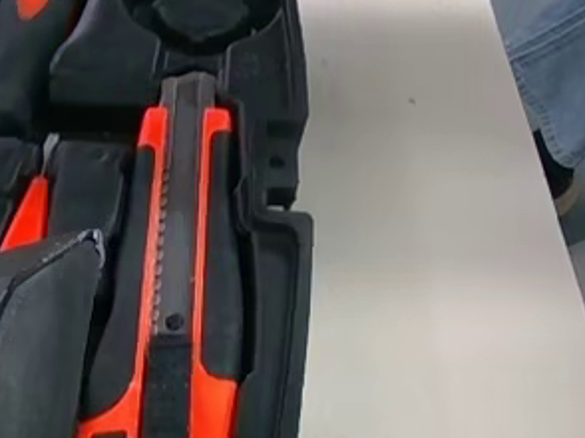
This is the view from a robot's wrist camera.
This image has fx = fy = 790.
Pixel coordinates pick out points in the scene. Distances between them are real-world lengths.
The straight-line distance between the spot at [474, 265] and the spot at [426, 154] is 1.9 in.
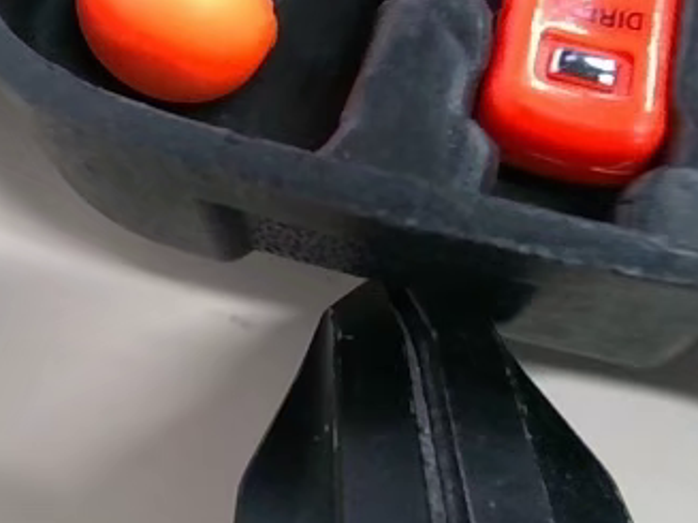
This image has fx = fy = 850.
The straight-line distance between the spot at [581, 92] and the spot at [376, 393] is 1.7 in.
